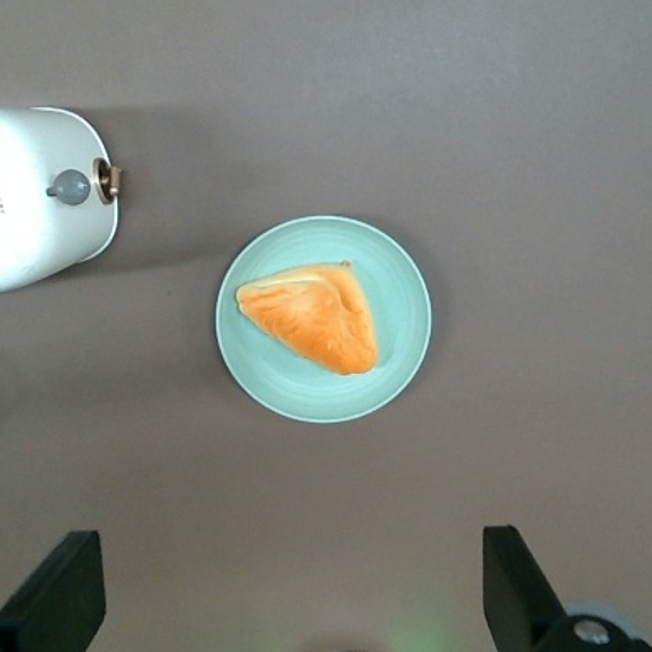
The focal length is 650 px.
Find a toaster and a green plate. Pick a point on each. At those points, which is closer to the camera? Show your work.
Toaster: pixel (24, 208), depth ≈ 43.3 cm
Green plate: pixel (295, 388), depth ≈ 63.1 cm
Comparison: 43.3 < 63.1
Answer: toaster
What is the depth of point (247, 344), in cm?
61.8
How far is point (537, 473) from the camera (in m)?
0.672
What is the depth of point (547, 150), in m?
0.590
